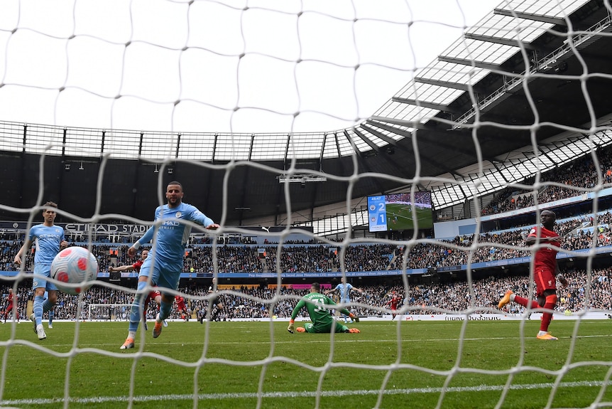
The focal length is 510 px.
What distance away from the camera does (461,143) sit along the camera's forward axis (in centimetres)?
3344

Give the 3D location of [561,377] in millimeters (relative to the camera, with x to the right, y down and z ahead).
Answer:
(1804, 1216, 3566)

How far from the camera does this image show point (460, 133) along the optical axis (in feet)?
106

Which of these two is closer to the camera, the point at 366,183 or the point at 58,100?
the point at 58,100

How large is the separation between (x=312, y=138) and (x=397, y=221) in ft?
29.3

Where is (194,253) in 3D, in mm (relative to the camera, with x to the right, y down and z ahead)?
(-8494, 3721, 38438)

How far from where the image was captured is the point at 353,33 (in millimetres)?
4145

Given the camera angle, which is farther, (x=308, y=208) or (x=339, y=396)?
(x=308, y=208)

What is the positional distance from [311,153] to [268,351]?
32.5m

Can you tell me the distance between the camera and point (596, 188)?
378 centimetres

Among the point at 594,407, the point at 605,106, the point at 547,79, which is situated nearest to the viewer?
the point at 594,407

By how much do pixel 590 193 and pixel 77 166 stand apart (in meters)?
34.4

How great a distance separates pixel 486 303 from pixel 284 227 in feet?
53.8

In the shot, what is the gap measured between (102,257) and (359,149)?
19.8 metres

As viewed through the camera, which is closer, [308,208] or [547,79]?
[547,79]

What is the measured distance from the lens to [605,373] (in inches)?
165

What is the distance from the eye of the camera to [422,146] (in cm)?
3469

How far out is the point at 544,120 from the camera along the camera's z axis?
101ft

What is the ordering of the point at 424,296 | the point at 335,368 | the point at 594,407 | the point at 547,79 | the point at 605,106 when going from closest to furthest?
the point at 594,407 < the point at 335,368 < the point at 547,79 < the point at 605,106 < the point at 424,296

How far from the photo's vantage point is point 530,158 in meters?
35.9

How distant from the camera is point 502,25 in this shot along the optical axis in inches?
924

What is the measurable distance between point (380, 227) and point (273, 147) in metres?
10.00

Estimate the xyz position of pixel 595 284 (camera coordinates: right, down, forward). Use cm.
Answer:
(1648, 457, 2883)
